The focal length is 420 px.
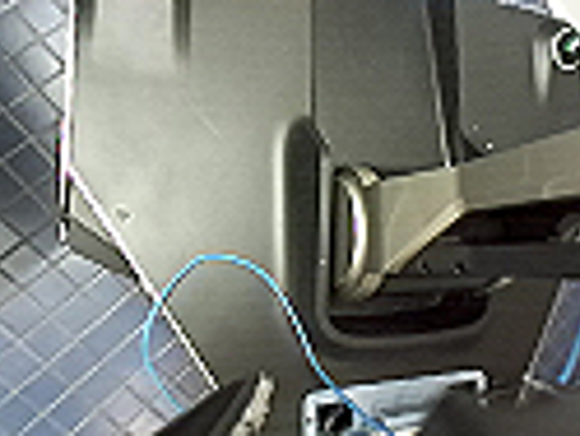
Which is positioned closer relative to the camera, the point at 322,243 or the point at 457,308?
the point at 322,243

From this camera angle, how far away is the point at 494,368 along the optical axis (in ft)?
1.538

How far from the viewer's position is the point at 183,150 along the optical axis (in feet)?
1.266

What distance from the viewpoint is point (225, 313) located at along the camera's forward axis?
0.379 meters

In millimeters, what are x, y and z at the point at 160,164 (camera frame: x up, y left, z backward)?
(47, 116, -379)

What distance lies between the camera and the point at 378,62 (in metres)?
0.503

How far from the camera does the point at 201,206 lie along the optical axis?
1.260ft

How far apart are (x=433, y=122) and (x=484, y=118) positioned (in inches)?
2.38

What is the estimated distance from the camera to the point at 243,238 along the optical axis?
1.283 feet

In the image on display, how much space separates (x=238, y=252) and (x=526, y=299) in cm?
35.1

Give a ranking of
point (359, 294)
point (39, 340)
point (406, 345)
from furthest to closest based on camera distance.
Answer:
point (39, 340) > point (406, 345) > point (359, 294)

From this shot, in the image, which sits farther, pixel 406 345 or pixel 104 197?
pixel 406 345

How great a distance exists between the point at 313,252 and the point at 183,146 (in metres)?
0.154

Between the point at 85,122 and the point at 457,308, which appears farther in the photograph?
the point at 457,308

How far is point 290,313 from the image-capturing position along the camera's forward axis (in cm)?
39.0

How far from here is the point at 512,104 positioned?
514 millimetres

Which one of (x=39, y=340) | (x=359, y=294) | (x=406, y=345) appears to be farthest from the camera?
(x=39, y=340)

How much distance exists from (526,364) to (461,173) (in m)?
0.350

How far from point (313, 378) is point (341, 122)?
27.7 cm

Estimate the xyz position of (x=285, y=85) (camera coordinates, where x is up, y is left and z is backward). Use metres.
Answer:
(0.133, 0.004, -0.423)

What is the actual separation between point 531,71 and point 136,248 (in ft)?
1.710

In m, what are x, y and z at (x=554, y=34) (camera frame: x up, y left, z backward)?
(0.242, -0.348, -0.535)

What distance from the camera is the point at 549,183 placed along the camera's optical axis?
20.4 centimetres
